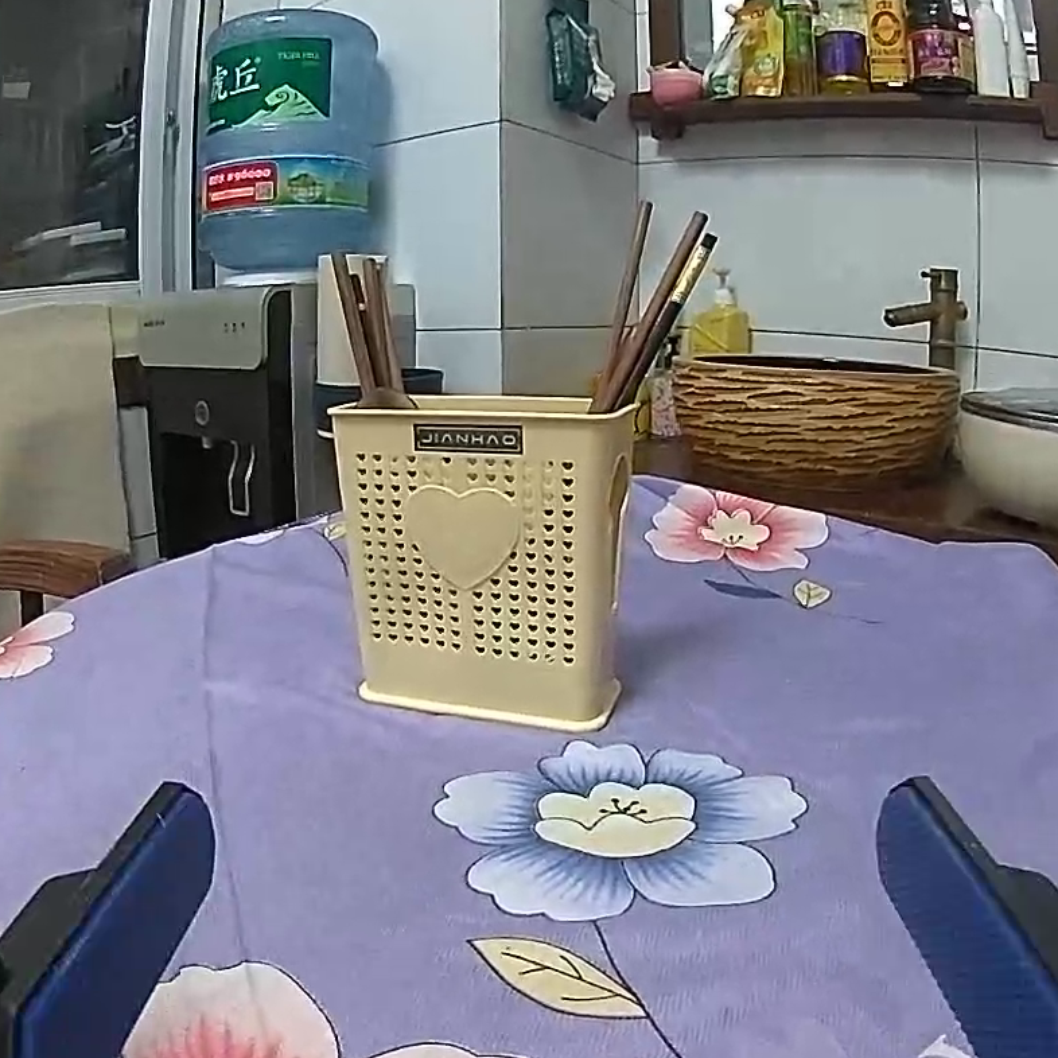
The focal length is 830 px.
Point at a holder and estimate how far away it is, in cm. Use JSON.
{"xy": [478, 506], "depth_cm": 38.1}
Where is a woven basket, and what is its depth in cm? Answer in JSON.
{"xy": [829, 420], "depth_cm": 88.3}
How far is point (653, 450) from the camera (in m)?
1.22
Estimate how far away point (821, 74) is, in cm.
107.6
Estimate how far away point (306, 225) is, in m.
1.05
